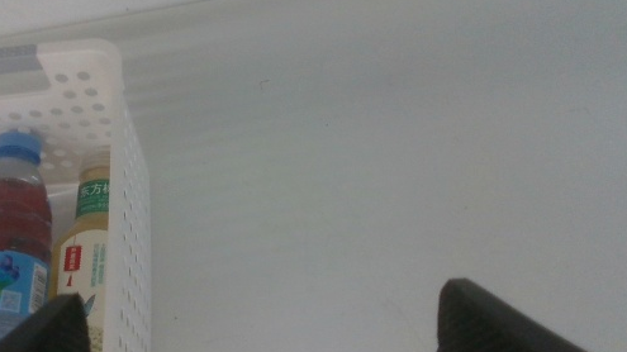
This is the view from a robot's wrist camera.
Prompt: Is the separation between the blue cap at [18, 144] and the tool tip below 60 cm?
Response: yes

